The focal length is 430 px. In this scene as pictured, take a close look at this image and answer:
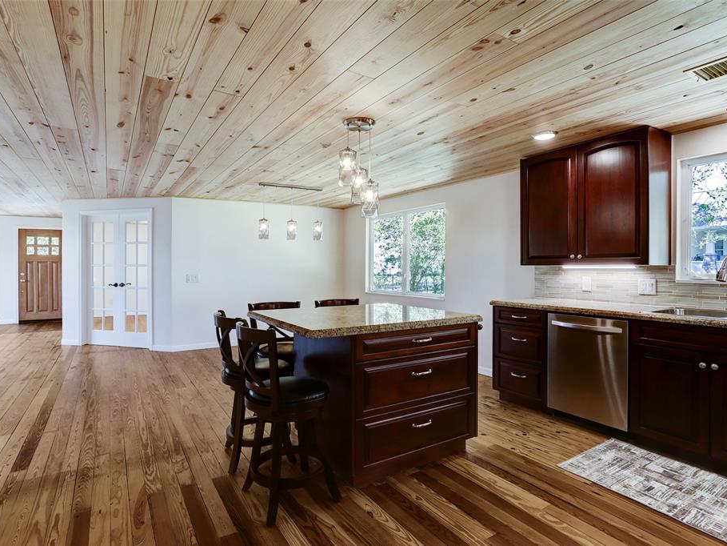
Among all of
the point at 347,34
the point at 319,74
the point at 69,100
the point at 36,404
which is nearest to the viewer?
the point at 347,34

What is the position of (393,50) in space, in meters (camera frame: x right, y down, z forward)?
(0.14, -1.01, 1.93)

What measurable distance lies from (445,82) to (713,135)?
6.94 feet

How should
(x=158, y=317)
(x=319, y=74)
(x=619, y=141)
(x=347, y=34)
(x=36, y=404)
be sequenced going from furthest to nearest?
(x=158, y=317) > (x=36, y=404) > (x=619, y=141) > (x=319, y=74) > (x=347, y=34)

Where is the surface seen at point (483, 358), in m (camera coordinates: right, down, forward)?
(1.35, 0.96, 4.74)

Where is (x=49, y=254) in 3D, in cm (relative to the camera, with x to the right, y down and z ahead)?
(-659, -39, 915)

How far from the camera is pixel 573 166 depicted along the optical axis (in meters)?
3.37

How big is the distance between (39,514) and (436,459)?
2096 millimetres

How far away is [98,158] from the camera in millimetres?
3957

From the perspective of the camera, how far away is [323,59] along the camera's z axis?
2024 millimetres

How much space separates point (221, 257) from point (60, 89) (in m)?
4.07

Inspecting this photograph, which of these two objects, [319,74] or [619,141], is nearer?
[319,74]

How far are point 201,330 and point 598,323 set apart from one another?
5202 mm

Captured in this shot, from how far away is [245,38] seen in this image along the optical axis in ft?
6.11

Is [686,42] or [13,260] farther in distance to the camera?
[13,260]

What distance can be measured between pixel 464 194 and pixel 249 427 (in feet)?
11.0

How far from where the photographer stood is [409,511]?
2105 mm

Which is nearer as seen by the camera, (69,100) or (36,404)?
(69,100)

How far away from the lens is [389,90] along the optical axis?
236cm

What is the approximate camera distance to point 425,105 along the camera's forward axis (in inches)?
102

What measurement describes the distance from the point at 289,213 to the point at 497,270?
361 cm

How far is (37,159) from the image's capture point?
4.02 meters

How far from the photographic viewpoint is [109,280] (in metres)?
6.58
